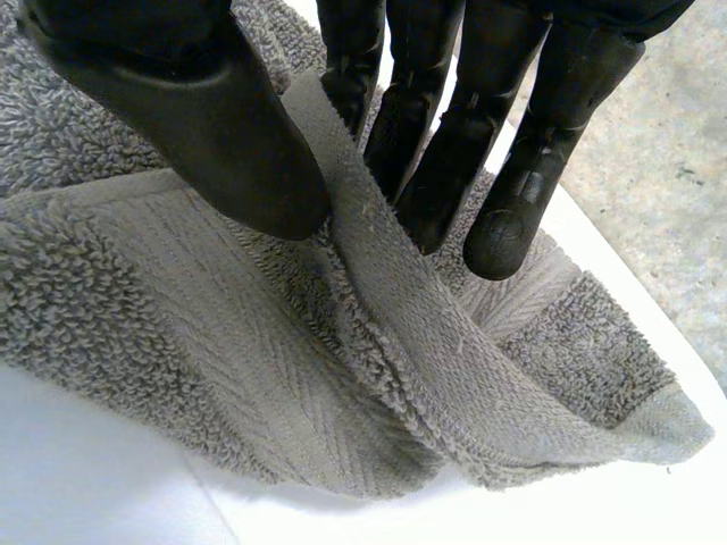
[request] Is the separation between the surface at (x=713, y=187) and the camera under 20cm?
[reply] Nope
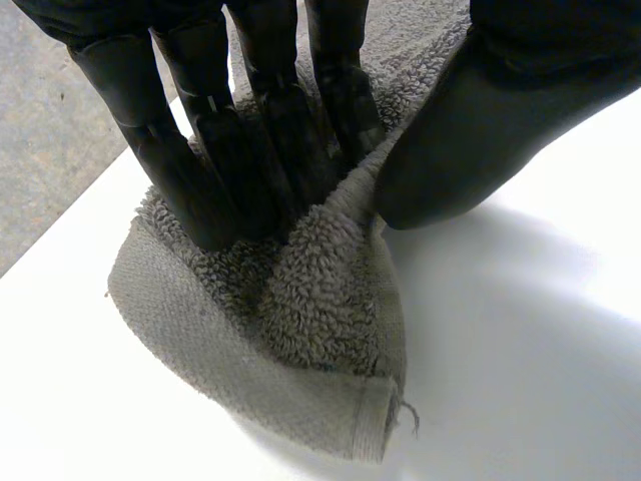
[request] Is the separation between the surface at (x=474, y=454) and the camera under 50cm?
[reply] Yep
